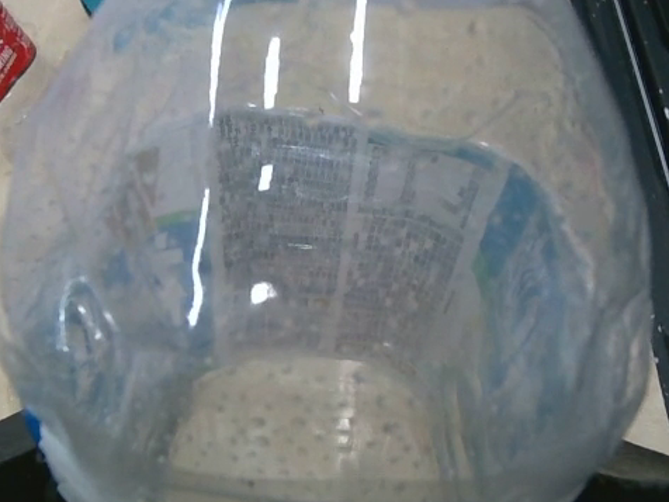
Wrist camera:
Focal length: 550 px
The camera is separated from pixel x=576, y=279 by 26.4 cm.
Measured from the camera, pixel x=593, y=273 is 26.6 cm away.
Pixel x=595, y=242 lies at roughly 27.3 cm from the camera.
